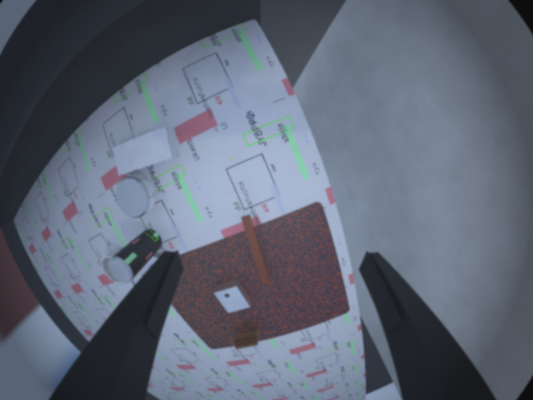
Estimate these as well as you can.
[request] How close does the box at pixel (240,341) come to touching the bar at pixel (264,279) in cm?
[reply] 17.1 cm
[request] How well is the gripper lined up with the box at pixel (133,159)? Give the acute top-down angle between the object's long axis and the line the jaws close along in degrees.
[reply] 12 deg
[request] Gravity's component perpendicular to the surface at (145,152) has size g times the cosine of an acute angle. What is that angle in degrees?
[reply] 0 deg
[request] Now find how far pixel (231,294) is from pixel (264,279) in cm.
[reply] 7.9 cm
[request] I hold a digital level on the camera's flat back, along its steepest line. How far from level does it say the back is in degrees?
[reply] 14 deg
